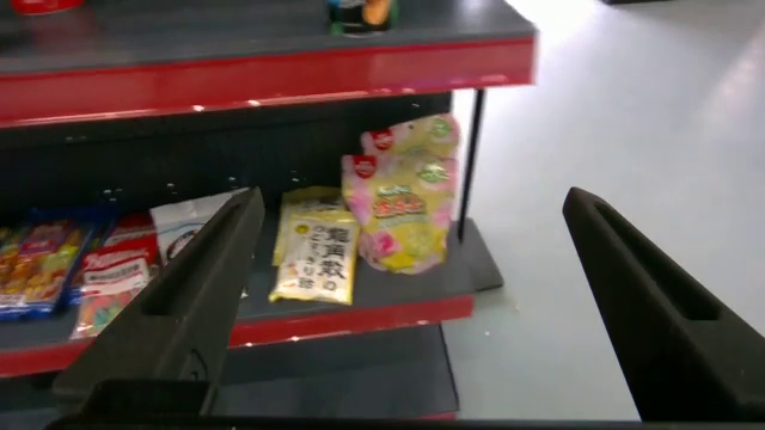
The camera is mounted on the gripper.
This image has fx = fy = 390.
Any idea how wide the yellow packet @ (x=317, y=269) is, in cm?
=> About 12.0 cm.
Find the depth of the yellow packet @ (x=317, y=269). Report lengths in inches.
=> About 25.6 in.
